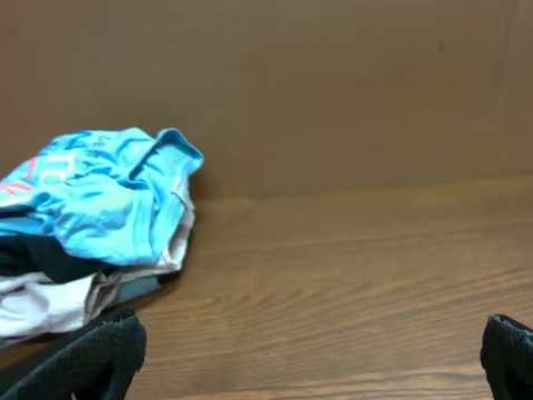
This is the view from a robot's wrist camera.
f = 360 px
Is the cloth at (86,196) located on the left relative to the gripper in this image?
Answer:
Yes.
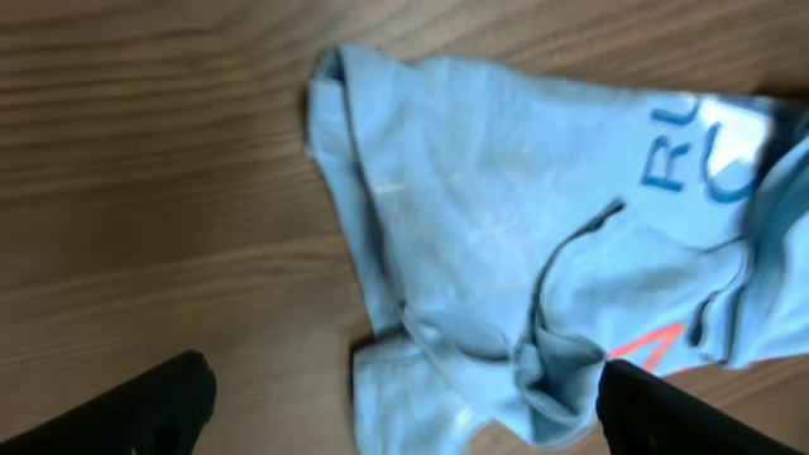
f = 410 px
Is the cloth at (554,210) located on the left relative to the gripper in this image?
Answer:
No.
